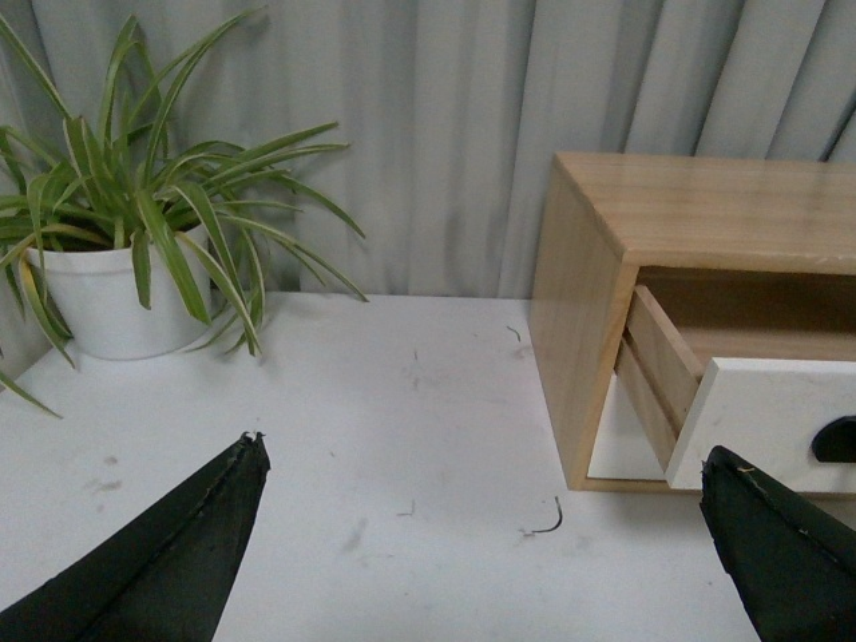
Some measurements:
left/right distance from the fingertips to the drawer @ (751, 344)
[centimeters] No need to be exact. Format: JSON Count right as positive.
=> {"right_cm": 23}
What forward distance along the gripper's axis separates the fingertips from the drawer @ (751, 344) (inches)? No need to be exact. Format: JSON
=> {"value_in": 10}
